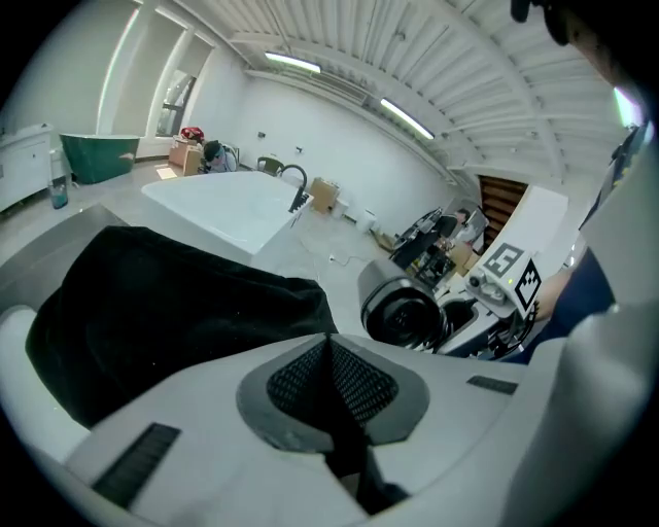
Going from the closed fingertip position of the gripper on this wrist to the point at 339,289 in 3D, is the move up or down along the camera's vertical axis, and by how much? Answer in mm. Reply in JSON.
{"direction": "down", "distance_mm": 274}

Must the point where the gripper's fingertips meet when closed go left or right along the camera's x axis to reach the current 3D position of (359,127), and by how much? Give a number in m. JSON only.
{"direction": "right", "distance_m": 0.843}

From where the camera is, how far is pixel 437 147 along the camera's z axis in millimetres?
2937

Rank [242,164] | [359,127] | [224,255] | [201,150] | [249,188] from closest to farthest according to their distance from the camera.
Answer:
1. [224,255]
2. [249,188]
3. [201,150]
4. [359,127]
5. [242,164]

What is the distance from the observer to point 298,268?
1.635m

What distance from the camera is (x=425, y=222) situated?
6.497 feet

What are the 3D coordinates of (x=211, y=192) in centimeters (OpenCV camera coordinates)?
(-66.6, -38.7, 73.8)

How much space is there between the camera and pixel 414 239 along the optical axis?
214.8 centimetres

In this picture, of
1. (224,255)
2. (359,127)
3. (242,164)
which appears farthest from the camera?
(242,164)

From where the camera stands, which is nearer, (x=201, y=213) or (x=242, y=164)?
(x=201, y=213)

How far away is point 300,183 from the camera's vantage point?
346.3cm

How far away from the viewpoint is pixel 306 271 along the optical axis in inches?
65.14

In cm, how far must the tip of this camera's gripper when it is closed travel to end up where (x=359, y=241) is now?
339.8

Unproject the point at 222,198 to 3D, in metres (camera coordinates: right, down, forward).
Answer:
(-0.593, -0.352, 0.758)

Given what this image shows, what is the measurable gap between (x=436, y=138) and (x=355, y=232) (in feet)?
9.639

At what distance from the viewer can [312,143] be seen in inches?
138.94

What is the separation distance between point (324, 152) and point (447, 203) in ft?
13.136

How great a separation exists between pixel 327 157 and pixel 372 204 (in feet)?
5.868

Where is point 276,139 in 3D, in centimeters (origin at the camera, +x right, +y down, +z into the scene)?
(-135.5, -325.0, 346.7)

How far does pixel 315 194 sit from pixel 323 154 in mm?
1249

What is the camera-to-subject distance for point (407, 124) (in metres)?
2.859

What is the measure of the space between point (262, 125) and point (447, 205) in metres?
5.937

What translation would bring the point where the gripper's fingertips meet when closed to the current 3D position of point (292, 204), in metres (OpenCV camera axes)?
(-0.239, -0.433, 0.906)

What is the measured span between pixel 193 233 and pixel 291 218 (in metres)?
0.604

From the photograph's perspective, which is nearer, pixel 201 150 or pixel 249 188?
pixel 249 188

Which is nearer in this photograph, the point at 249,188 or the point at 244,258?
the point at 244,258

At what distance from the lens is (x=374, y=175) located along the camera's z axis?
3.875 m
